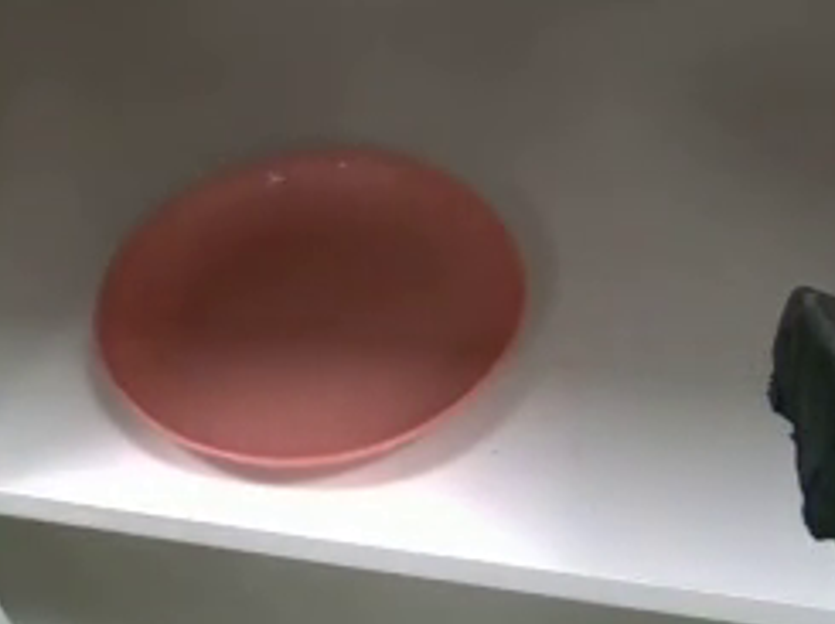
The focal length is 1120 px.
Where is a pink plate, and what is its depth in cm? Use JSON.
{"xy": [311, 298], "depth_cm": 42.3}
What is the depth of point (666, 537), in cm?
35.5
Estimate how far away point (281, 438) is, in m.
0.386
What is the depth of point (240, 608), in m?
0.652
